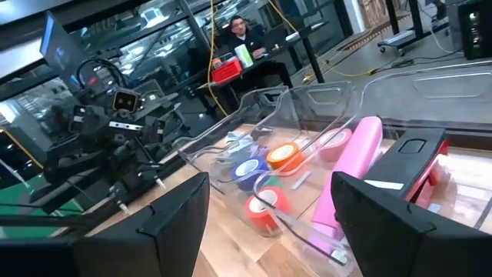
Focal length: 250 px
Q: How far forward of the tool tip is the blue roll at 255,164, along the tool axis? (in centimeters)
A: Something like 28.8 centimeters.
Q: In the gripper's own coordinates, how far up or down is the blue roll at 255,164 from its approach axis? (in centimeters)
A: You'd move 13.4 centimeters down.
